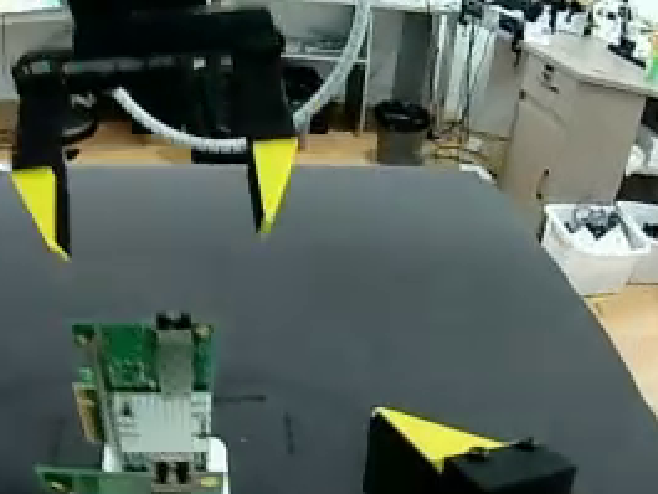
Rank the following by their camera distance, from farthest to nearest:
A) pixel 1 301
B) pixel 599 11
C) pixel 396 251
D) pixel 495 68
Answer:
pixel 599 11
pixel 495 68
pixel 396 251
pixel 1 301

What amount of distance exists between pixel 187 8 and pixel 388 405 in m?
0.30

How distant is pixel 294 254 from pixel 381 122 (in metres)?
2.08

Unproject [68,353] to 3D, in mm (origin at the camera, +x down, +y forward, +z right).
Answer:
(88, 370, -202)

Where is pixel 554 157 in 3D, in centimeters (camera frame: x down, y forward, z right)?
(-32.0, 186.9, 89.1)

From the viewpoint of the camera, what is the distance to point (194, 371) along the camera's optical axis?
23.3 cm

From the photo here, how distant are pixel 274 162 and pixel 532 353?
1.119 feet

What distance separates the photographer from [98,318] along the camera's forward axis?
16.04 inches

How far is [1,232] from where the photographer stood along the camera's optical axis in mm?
481

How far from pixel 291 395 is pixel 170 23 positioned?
272mm

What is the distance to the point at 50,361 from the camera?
0.36m

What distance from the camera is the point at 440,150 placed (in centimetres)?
264.9

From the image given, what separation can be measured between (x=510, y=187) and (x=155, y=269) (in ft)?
6.47

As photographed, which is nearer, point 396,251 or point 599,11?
point 396,251

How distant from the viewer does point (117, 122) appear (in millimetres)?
2642

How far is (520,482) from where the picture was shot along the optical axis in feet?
0.24

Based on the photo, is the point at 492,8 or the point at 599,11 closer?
the point at 492,8

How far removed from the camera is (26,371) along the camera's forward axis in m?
0.35

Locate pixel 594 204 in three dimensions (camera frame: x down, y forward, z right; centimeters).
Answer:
(-15.5, 198.2, 113.0)

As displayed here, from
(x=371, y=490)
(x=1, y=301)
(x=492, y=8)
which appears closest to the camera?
(x=371, y=490)

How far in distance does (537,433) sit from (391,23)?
2.67m

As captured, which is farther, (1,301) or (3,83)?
(3,83)

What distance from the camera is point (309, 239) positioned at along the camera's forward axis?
554 millimetres
